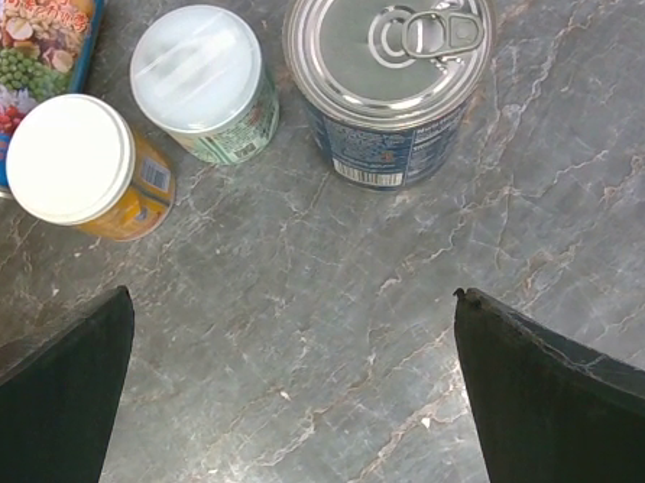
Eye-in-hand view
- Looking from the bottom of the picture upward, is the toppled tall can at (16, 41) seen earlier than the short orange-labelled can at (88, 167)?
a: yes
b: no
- b
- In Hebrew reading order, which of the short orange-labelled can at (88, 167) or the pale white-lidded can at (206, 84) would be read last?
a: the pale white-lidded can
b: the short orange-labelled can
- b
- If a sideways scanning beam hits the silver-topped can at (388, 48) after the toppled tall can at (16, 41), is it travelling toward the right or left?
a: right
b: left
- a
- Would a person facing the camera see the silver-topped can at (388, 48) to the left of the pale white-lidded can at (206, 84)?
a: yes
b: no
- a
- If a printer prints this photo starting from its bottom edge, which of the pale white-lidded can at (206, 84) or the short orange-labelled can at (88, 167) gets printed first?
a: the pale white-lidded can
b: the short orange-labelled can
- b
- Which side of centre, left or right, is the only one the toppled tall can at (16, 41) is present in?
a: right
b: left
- b
